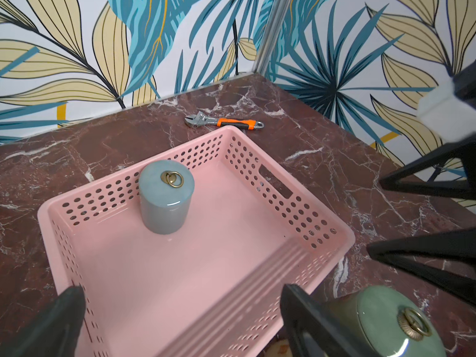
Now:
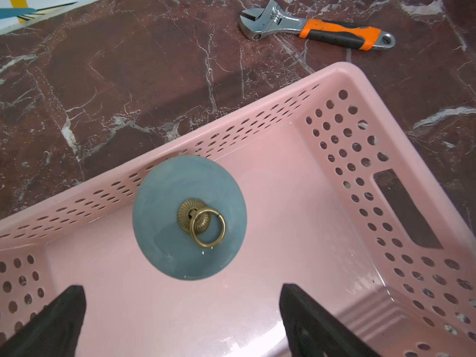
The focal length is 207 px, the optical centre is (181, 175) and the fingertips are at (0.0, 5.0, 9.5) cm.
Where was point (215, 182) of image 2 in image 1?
[177, 164]
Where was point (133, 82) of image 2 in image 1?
[128, 149]
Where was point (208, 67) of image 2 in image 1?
[170, 140]
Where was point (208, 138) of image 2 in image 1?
[172, 157]
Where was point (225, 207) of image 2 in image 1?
[182, 173]
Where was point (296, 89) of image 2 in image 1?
[210, 135]
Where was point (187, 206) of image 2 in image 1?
[165, 172]
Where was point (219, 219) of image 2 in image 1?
[180, 177]
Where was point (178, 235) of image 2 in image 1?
[161, 183]
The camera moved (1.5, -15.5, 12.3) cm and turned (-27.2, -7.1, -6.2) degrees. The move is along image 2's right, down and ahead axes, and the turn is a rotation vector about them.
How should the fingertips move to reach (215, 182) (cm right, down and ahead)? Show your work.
Match in image 1: (177, 164)
Lens distortion: small
With the camera's turn undone = (177, 164) rotated by (27.2, 7.1, 6.2) degrees = (212, 55)
Shift in y = 55 - 182 = -127 px
Pixels from centre = 55 - 175 = -120 px
Depth = (focal length * move down - pixels from centre * move ahead) / shift = (207 * (-15.5) - (-120) * 12.3) / (-127) = (-3208.5 - (-1476)) / (-127) = -1732.5 / (-127) = 13.6 cm
Right of the camera = (x - centre x) * depth / focal length = (215 - 181) * 13.6 / 207 = 2.2 cm
Down from the camera = (y - centre y) * depth / focal length = (182 - 175) * 13.6 / 207 = 0.5 cm
Offset = (right, down, depth) - fingertips = (2.2, 0.5, 13.6) - (0.0, 5.0, 9.5) = (2.2, -4.5, 4.1) cm
Between the fingers? no
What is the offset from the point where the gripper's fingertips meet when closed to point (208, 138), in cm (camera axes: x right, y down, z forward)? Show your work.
Match in image 1: (172, 157)
Lens distortion: small
With the camera's turn undone = (172, 157) rotated by (27.2, 7.1, 6.2) degrees = (207, 45)
Shift in y = 45 - 138 = -93 px
Pixels from centre = 45 - 175 = -130 px
Depth = (focal length * move down - pixels from centre * move ahead) / shift = (207 * (-15.5) - (-130) * 12.3) / (-93) = (-3208.5 - (-1599)) / (-93) = -1609.5 / (-93) = 17.3 cm
Right of the camera ≈ 2.2 cm
Down from the camera ≈ -2.9 cm
Offset = (right, down, depth) - fingertips = (2.2, -2.9, 17.3) - (0.0, 5.0, 9.5) = (2.2, -7.9, 7.8) cm
Between the fingers? no
